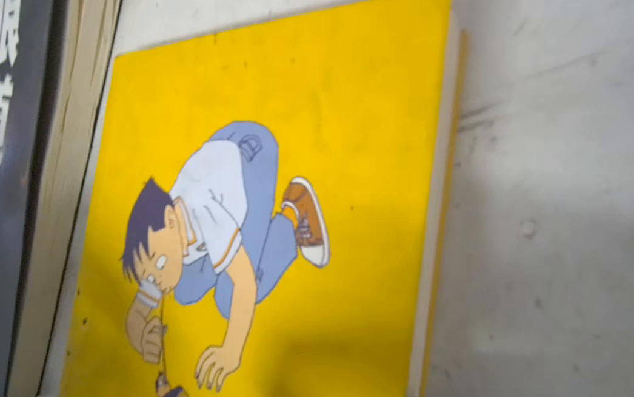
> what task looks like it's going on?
maybe handling or sorting books
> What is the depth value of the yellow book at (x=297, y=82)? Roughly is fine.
12 centimetres
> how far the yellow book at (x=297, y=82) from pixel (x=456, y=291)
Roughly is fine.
7 centimetres
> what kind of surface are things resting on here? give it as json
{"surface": "plain pale grey, with some scuff marks"}
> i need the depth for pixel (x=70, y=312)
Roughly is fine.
19 centimetres
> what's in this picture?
a yellow book with a cartoon of a dark-haired kid crouching on hands and knees lies on a pale grey surface, with part of another, darker book on the left.
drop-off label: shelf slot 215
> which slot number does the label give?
the label says slot 215.
